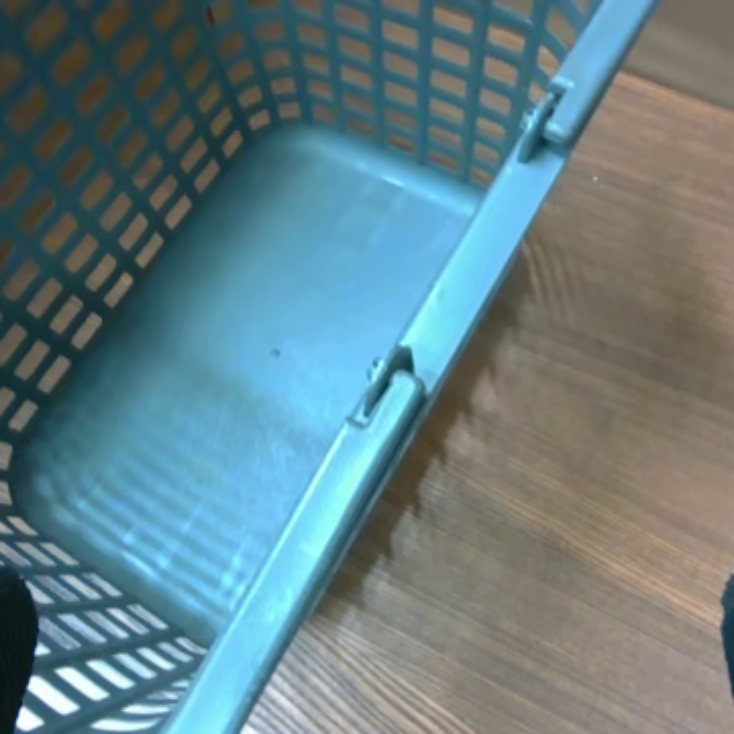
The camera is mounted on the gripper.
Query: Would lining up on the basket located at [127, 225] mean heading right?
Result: no
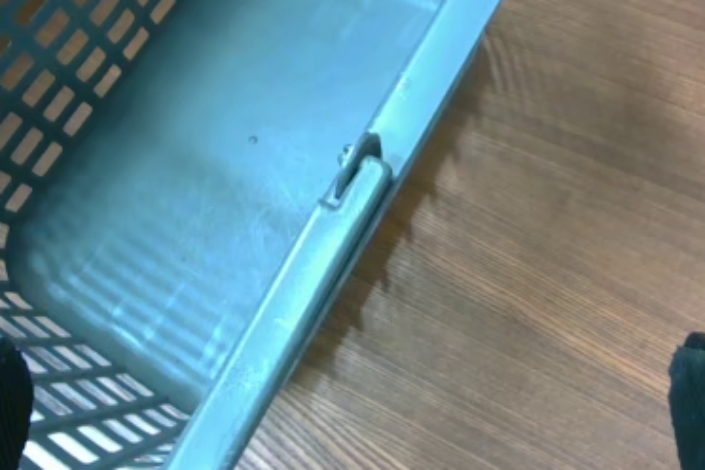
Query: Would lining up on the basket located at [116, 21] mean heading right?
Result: no
